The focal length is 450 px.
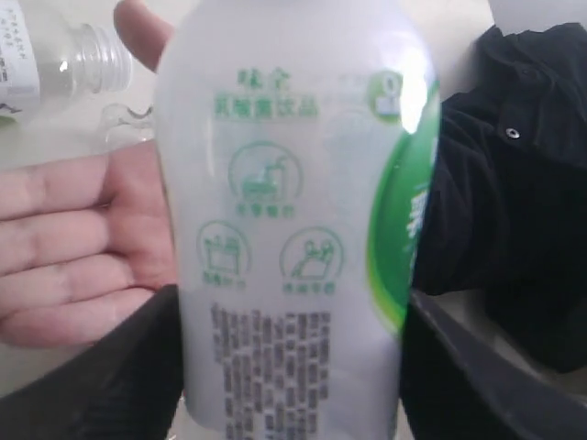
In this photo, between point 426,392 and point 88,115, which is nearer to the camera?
point 426,392

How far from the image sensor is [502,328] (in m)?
0.505

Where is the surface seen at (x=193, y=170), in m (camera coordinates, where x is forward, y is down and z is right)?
(0.080, -0.005, -0.018)

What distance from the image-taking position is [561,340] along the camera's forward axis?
0.452m

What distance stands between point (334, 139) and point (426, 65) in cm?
2.3

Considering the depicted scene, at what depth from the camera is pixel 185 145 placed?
0.262 ft

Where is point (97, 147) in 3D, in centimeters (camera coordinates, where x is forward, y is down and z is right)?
(29.5, -3.4, -12.6)

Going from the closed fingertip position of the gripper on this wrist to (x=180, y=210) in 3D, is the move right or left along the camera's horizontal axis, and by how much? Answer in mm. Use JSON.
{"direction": "left", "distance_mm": 23}

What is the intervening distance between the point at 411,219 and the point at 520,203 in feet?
1.185

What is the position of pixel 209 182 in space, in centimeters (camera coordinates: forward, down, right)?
(7.9, -0.3, -1.4)

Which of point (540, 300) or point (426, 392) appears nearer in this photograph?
point (426, 392)

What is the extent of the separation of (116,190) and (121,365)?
0.128 metres

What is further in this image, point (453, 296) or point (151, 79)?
point (453, 296)

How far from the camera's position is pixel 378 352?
0.301 ft

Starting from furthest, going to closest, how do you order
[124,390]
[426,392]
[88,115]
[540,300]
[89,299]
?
[540,300]
[88,115]
[89,299]
[426,392]
[124,390]

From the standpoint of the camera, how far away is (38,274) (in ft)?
0.572

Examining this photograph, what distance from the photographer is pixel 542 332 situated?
18.02 inches

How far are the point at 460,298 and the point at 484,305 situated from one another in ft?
0.137

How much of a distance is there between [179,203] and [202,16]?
0.034m

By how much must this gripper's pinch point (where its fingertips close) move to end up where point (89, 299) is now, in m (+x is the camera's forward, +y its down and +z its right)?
(0.061, 0.008, -0.082)

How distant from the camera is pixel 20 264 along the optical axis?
0.172 metres

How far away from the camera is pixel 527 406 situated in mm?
68

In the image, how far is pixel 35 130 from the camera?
276 mm

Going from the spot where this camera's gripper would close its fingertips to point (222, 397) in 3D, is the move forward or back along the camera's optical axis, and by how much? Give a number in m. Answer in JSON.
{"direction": "back", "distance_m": 0.028}

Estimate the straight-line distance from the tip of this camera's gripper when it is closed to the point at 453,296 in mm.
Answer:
399

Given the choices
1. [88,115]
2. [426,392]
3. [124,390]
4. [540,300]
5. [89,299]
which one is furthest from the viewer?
[540,300]
